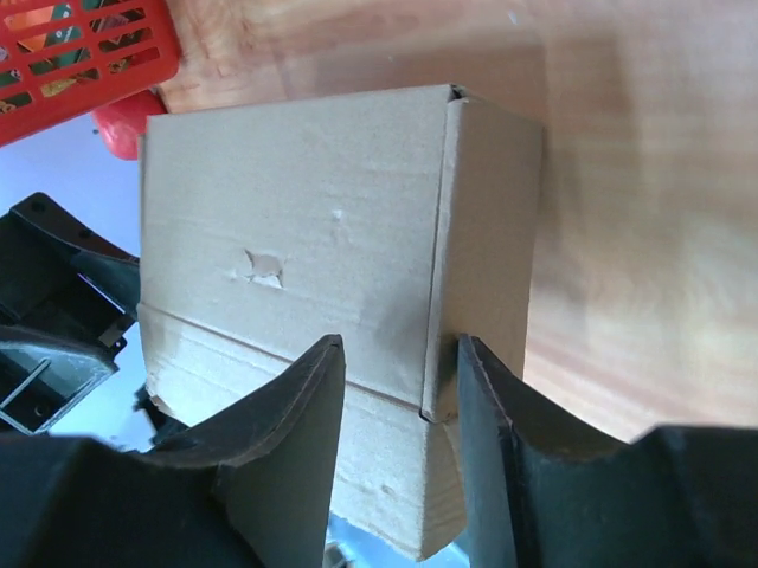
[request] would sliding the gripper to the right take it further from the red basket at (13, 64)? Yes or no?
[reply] Yes
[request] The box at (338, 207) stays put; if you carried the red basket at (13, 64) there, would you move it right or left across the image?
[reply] Right
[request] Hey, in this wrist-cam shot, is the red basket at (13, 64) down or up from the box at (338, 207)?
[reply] Up
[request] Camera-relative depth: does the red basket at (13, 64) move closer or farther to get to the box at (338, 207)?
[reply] Closer
